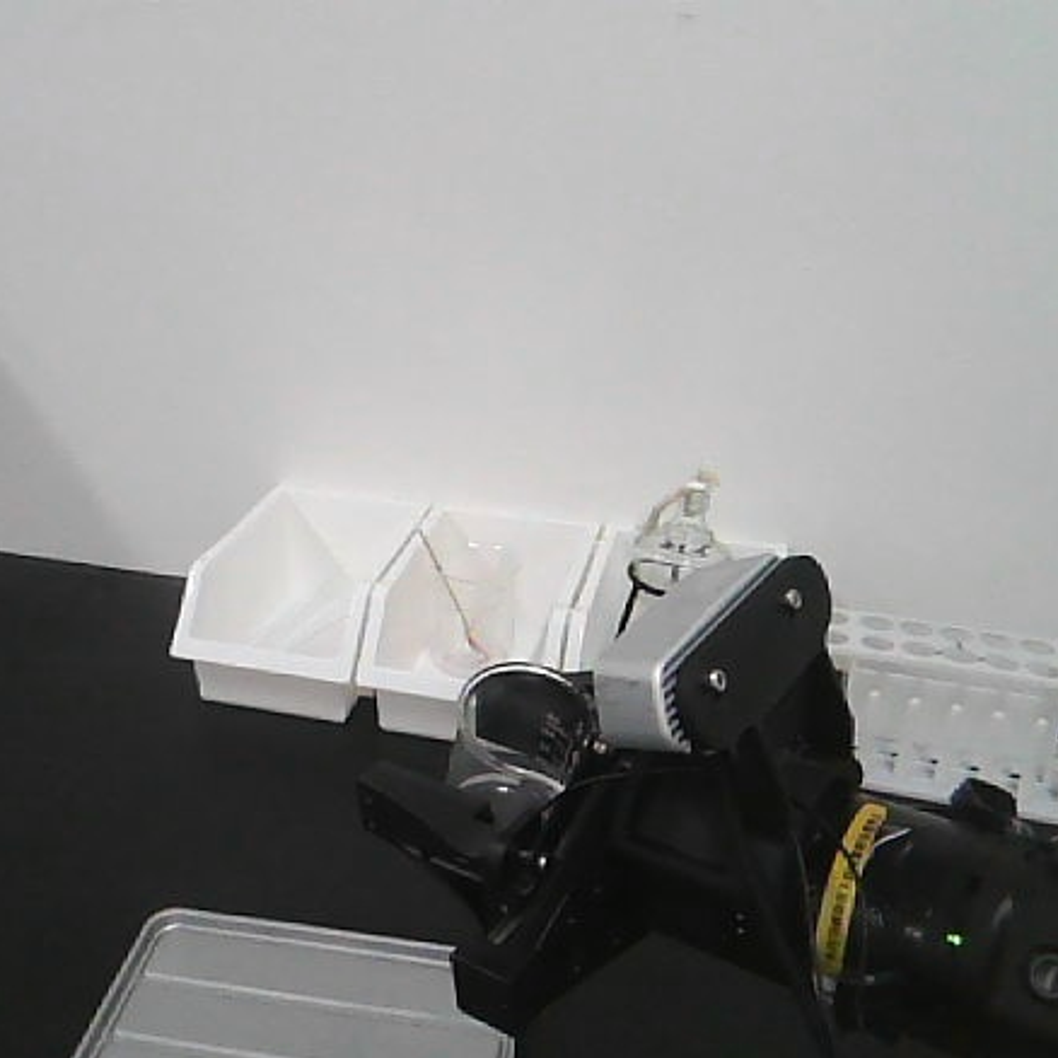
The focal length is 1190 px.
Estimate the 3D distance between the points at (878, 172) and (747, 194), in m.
0.095
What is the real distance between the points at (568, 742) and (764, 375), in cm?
65.8
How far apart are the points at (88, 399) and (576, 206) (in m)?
0.517
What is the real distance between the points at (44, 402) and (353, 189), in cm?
40.2
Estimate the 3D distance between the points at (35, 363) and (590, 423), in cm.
55.8
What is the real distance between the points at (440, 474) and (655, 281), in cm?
26.1
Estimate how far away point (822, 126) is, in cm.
89.4
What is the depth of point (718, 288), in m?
0.959
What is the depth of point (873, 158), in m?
0.893
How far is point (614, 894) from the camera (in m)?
0.341
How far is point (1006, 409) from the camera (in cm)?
93.3
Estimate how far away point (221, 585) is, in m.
0.998
